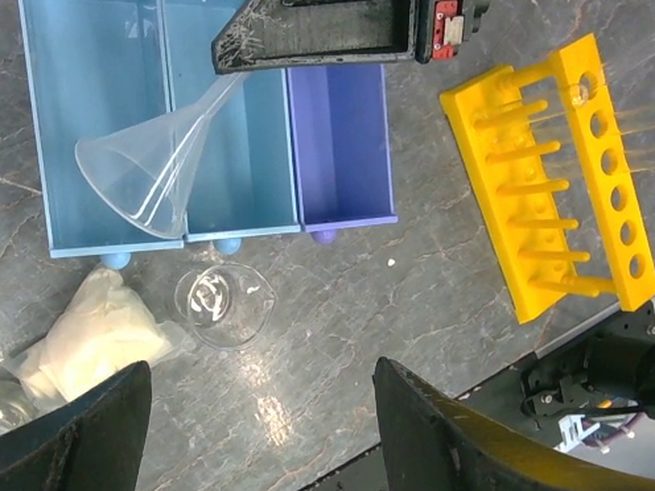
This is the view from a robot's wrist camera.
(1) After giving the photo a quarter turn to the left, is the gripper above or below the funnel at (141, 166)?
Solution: above
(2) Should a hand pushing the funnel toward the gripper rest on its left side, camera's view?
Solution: yes
